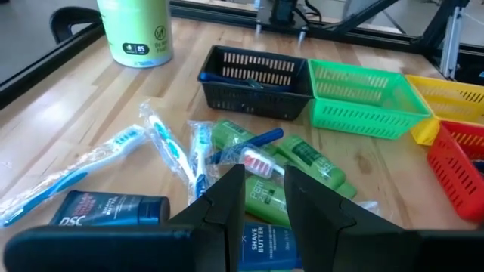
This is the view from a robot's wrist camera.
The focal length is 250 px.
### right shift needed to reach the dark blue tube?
Nope.

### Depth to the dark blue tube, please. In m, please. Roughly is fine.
0.21

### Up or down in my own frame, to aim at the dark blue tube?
down

